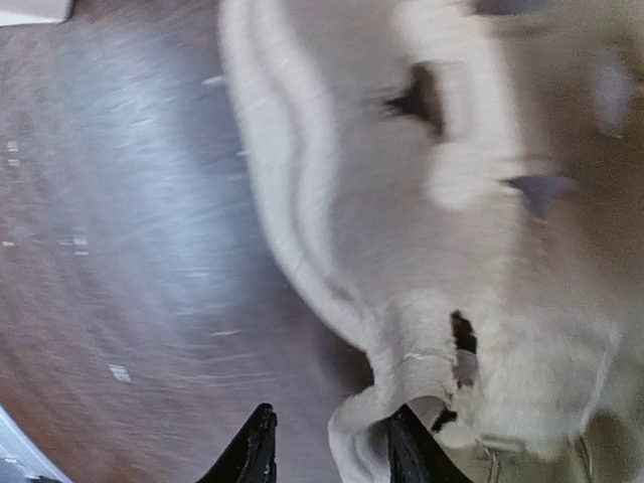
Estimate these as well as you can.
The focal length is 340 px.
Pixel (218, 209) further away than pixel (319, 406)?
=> No.
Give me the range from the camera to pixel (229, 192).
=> 9.4 centimetres.
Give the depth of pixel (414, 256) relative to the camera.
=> 9.4 centimetres.
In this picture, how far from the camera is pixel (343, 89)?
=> 8.1 centimetres.
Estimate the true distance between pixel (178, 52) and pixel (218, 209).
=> 4.8 centimetres.
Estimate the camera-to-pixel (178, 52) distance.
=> 8.0 centimetres.
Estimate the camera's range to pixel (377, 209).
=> 9.1 centimetres.
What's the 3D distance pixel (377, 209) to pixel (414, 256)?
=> 1.7 centimetres.
